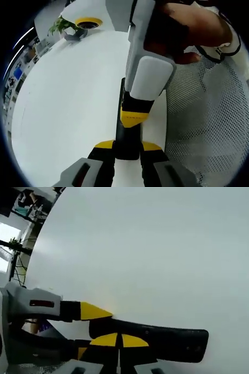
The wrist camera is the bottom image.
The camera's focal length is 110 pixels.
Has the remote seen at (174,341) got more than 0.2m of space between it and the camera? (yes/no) No
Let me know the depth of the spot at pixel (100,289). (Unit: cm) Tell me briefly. The camera is separated from the spot at pixel (100,289) by 17.1cm.
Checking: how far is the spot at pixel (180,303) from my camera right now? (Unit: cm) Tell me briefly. Looking through the camera, the spot at pixel (180,303) is about 11.3cm away.
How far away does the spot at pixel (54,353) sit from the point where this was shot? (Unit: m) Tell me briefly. The estimated depth of the spot at pixel (54,353) from the camera is 0.094m.
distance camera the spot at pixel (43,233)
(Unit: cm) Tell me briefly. The camera sees the spot at pixel (43,233) at a depth of 43.0cm.
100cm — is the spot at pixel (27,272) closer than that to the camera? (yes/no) Yes
